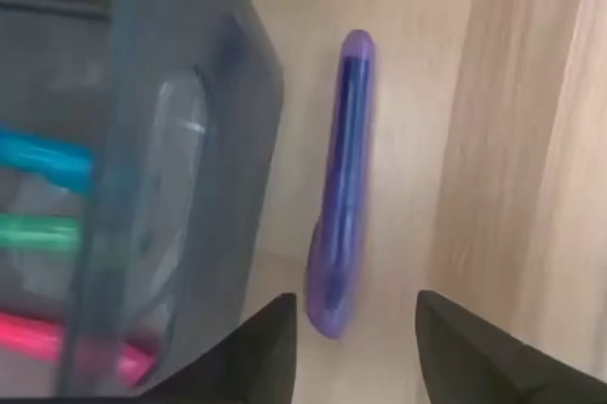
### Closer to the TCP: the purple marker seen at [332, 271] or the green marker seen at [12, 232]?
the purple marker

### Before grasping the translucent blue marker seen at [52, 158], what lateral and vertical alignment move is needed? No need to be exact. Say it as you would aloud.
left by ten centimetres, up by three centimetres

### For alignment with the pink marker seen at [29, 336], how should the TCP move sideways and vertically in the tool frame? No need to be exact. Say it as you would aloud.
left by eleven centimetres, down by three centimetres

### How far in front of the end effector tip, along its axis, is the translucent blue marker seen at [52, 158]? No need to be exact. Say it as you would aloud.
four centimetres

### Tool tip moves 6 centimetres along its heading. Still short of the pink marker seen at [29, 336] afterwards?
nope

